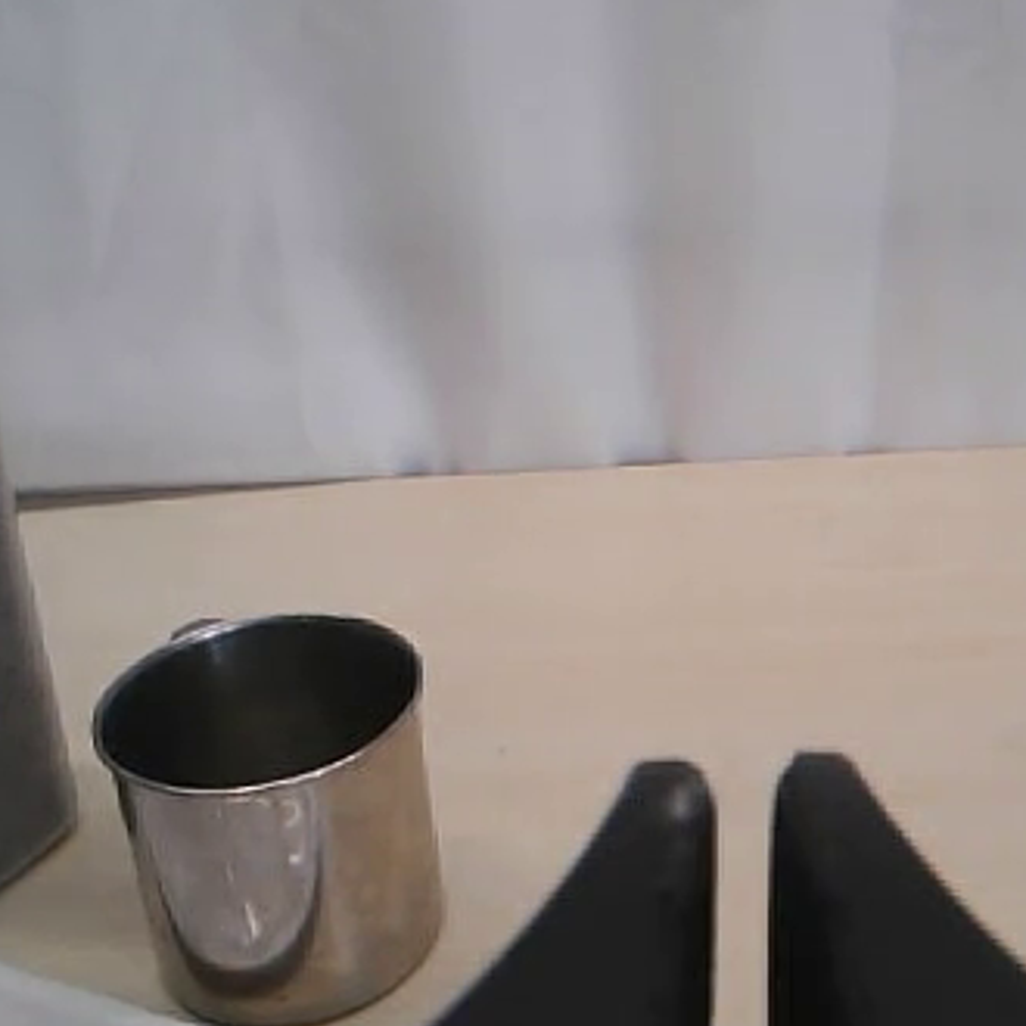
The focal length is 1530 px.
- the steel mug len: 10.9 centimeters
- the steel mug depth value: 44.2 centimeters
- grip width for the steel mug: 7.6 centimeters
